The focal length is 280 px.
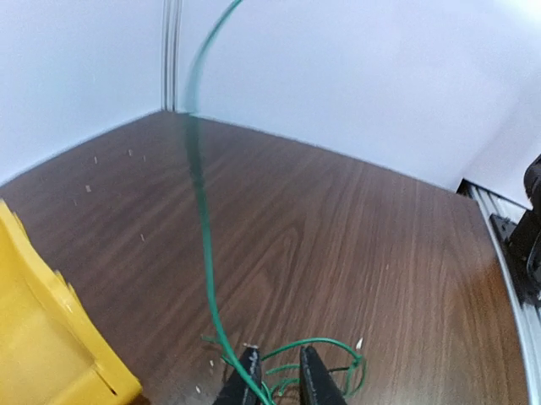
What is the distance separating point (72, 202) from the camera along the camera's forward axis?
29.1 cm

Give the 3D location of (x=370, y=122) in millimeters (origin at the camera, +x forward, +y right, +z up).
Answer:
(517, 181, 172)

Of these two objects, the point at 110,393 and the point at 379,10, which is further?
the point at 379,10

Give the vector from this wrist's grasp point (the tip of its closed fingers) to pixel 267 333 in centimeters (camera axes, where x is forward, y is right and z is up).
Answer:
(10.8, -0.9, -4.0)

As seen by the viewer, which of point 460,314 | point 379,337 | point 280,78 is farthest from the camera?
point 280,78

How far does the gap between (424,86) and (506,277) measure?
0.355 meters

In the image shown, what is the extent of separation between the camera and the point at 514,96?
373 millimetres

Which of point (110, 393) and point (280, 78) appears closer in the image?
point (110, 393)

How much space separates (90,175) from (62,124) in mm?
178

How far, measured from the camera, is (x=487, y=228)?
0.368m

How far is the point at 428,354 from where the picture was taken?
7.59 inches

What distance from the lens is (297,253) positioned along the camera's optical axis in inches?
10.96

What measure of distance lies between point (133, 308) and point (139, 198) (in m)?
0.158

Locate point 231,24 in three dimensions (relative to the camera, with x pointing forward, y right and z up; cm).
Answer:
(50.9, -9.9, 39.6)

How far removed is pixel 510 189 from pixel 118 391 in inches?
26.85

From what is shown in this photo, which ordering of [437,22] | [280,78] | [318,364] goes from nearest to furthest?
[318,364], [437,22], [280,78]

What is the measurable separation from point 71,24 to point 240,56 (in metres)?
0.351

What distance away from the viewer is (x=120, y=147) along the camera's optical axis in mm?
424

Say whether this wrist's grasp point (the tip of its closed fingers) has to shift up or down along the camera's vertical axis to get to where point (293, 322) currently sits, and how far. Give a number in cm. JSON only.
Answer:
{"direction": "down", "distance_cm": 3.5}

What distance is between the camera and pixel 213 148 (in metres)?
0.451

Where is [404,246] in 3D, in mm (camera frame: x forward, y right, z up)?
(306, 147, -42)

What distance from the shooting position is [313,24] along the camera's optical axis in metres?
0.457

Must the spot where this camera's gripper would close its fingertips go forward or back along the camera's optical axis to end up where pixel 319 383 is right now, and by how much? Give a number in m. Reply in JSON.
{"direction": "back", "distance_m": 0.026}

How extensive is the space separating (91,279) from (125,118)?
18.30 inches

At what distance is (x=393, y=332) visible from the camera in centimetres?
21.0

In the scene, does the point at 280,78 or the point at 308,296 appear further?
the point at 280,78

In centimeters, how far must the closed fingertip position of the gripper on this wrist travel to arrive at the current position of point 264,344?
11.0
